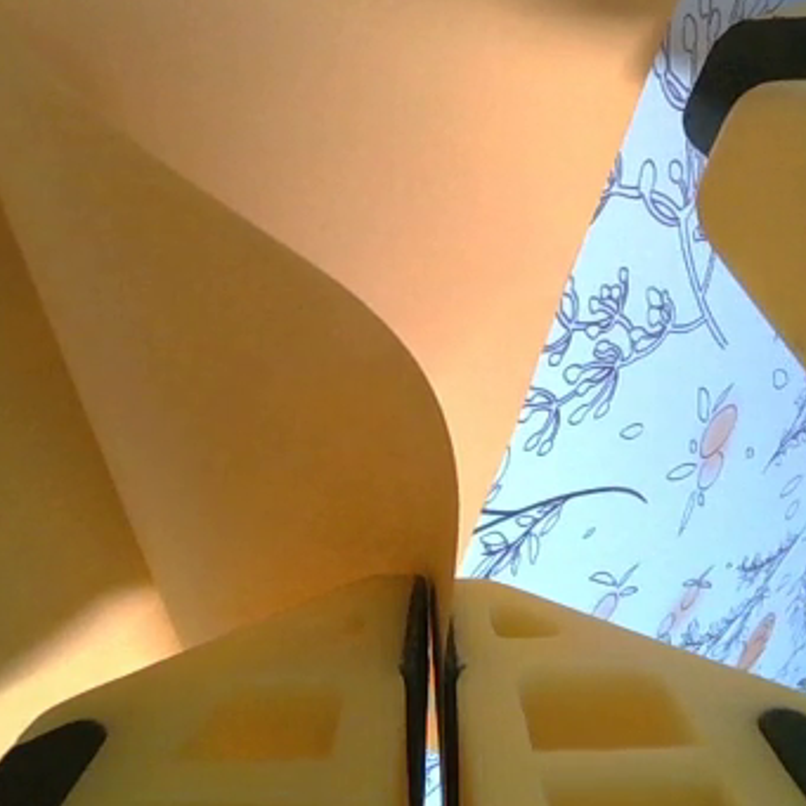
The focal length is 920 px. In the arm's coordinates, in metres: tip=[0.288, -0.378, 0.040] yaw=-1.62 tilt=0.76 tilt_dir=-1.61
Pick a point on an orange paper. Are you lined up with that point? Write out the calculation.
Orange paper: pixel (244, 69)
Going straight down, the gripper lands at: (361, 564)
Gap right in the picture ~ -0.003 m
Gap up in the picture ~ 0.053 m
Picture right, in the arm's axes = (cos(yaw), sin(yaw)) = (cos(-1.62), sin(-1.62)) = (-0.049, -0.999)
Picture up, in the arm's axes = (-sin(yaw), cos(yaw)) = (0.999, -0.049)
Move = gap right * picture right + gap up * picture up = -0.003 * (-0.049, -0.999) + 0.053 * (0.999, -0.049) = (0.053, 0.000) m
Goal = tip + move = (0.288, -0.378) + (0.053, 0.000) = (0.341, -0.378) m
Distance to move = sqrt(0.053**2 + 0.000**2) = 0.053 m
Lined up (within 0.02 m)? 0.053 >= 0.02, so no
